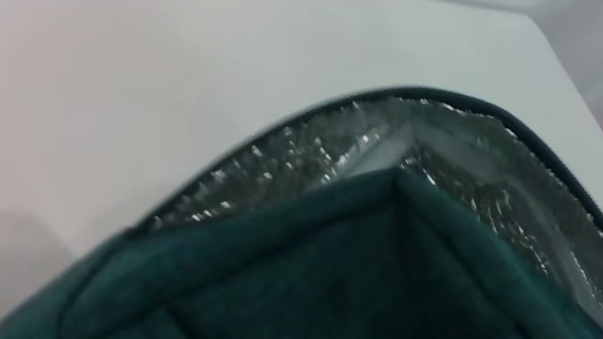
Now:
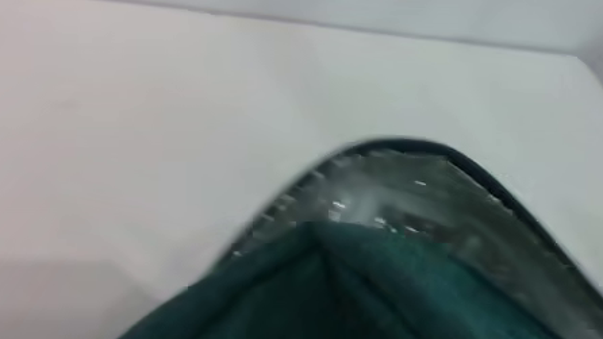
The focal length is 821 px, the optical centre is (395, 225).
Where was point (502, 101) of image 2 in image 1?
[445, 60]
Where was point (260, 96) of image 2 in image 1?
[189, 40]
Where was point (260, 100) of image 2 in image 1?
[189, 44]
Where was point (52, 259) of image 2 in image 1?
out of view
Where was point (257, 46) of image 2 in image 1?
out of view
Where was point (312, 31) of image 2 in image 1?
out of view
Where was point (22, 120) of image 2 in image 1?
out of view
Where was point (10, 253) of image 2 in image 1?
out of view
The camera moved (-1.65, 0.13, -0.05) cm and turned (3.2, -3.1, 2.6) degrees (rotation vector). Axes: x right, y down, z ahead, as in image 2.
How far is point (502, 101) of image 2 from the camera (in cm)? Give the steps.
Same point in image 1: (445, 60)
Lens distortion: small
Corrected for the turn = (445, 60) rotated by (-3.2, 3.1, -2.6) degrees = (483, 104)
Disparity in x = 483 - 502 = -19 px
Pixels from centre = 483 - 395 = 88 px
Depth = (focal length · move right - pixels from centre · move ahead) / disparity = (821 · (-1.65) - 88 · (-0.05)) / (-19) = (-1354.65 - (-4.4)) / (-19) = -1350.25 / (-19) = 71.1 cm
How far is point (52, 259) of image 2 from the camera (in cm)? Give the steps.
Same point in image 1: out of view, so can't triangulate
Estimated depth ≈ 33.8 cm
